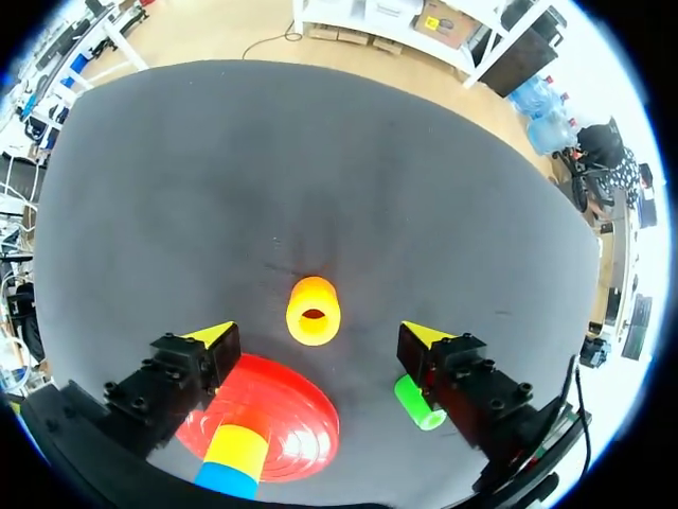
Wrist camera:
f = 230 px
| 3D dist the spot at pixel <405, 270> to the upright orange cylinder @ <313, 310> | 0.081m |
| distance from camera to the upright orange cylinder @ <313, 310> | 0.115m |
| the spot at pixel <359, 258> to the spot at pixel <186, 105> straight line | 0.214m |
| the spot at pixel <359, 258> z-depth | 0.158m |
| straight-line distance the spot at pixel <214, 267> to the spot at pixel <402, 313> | 0.146m |
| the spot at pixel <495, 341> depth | 0.164m |
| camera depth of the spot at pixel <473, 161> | 0.164m |
